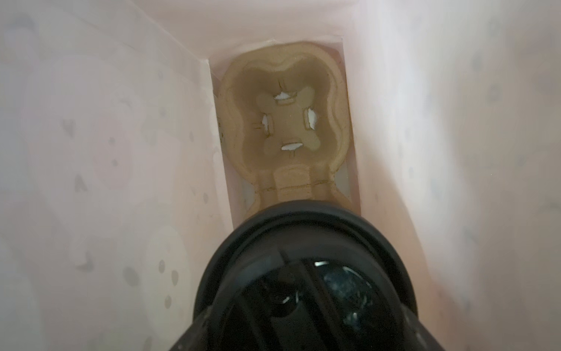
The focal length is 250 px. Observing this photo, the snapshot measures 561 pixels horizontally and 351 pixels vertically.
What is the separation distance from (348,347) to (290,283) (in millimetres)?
26

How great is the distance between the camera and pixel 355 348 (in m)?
0.075

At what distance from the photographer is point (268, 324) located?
0.255 feet

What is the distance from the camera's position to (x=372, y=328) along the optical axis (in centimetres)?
7.4

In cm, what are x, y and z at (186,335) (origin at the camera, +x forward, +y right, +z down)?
(7.3, -2.6, 4.2)

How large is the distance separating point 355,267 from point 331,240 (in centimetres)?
1.0

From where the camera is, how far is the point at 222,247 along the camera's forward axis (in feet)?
0.309

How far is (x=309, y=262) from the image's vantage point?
0.249 ft

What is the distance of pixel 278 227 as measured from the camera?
0.093 metres

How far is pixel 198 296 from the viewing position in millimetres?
94

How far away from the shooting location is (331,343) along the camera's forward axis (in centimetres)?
7.6

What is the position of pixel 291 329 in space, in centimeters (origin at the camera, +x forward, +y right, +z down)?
(7.7, 0.4, 4.5)

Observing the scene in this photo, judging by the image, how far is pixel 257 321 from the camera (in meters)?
0.078

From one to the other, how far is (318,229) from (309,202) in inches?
0.46

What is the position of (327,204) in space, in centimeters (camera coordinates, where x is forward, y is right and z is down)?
(9.4, 1.9, 1.0)
